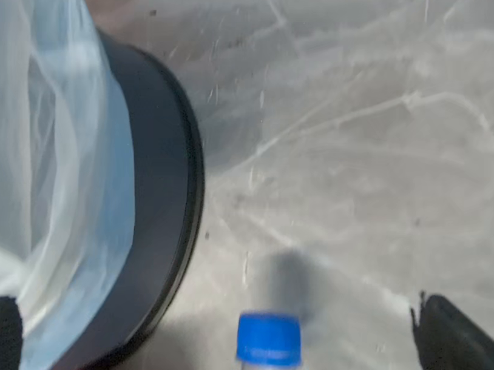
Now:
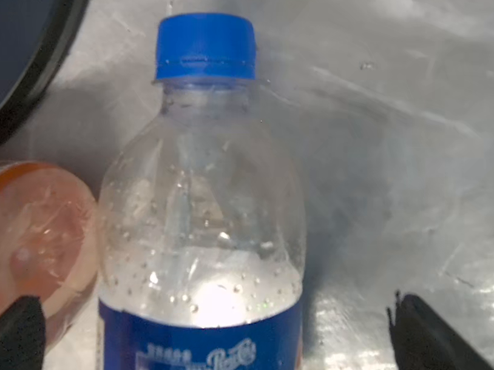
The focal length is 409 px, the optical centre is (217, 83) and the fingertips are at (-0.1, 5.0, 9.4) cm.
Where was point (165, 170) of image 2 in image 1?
out of view
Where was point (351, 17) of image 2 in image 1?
[368, 309]
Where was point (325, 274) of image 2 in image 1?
out of view
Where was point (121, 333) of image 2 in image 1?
out of view
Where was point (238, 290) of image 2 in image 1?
out of view
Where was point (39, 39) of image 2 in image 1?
[158, 293]
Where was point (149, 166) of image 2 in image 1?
out of view
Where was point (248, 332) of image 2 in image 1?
out of view
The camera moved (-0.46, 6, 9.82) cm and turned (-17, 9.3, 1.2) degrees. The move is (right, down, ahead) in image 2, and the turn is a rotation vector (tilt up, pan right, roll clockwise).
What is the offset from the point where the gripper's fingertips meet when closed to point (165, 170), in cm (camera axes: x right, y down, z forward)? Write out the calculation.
In image 1: out of view, so can't triangulate
Depth ≈ 11.0 cm
Right of the camera = (x − centre x) × depth / focal length = (165 − 217) × 11.0 / 409 = -1.4 cm
Down from the camera = (y − centre y) × depth / focal length = (170 − 83) × 11.0 / 409 = 2.3 cm
Offset = (right, down, depth) − fingertips = (-1.4, 2.3, 11.0) − (-0.1, 5.0, 9.4) = (-1.3, -2.7, 1.6) cm
Between the fingers? no
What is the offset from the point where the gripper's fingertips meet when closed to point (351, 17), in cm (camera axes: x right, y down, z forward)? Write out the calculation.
In image 1: (368, 309)
Lens distortion: small, but non-square pixels can throw off triangulation
Depth ≈ 14.0 cm
Right of the camera ≈ 4.6 cm
Down from the camera ≈ -2.1 cm
Offset = (right, down, depth) − fingertips = (4.6, -2.1, 14.0) − (-0.1, 5.0, 9.4) = (4.7, -7.1, 4.6) cm
Between the fingers? no
